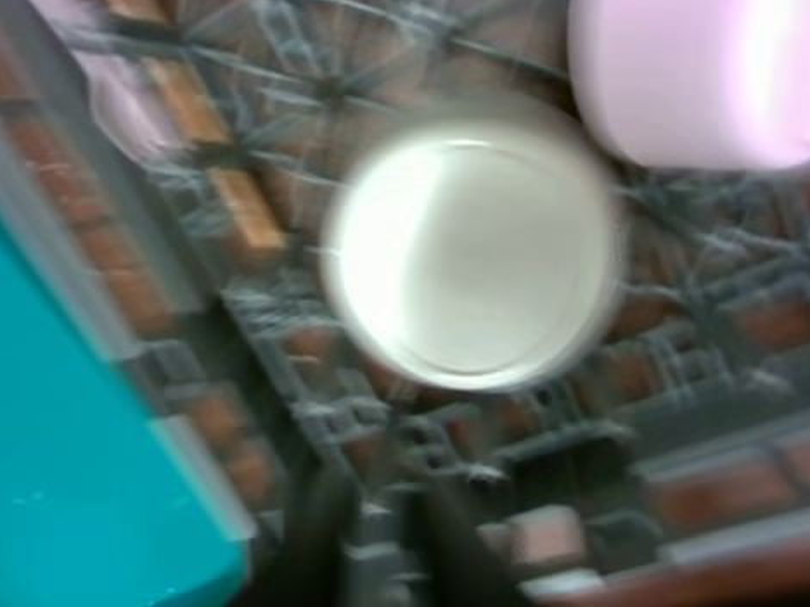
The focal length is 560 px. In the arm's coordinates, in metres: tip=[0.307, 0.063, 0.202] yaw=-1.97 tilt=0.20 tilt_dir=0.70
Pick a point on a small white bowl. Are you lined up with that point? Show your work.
Small white bowl: pixel (473, 229)
Going straight down, the gripper lands at: (438, 292)
Gap right in the image ≈ 0.011 m
Gap up in the image ≈ 0.023 m
Image right, in the arm's axes = (cos(yaw), sin(yaw)) = (cos(-1.97), sin(-1.97)) = (-0.389, -0.921)
Image up, in the arm's axes = (-sin(yaw), cos(yaw)) = (0.921, -0.389)
Move = gap right × image right + gap up × image up = 0.011 × (-0.389, -0.921) + 0.023 × (0.921, -0.389) = (0.017, -0.019) m
New position = tip + move = (0.307, 0.063) + (0.017, -0.019) = (0.324, 0.044) m
Distance to move = √(0.017² + (-0.019)²) = 0.025 m
Lined up (within 0.02 m)? 0.025 ≥ 0.02, so no
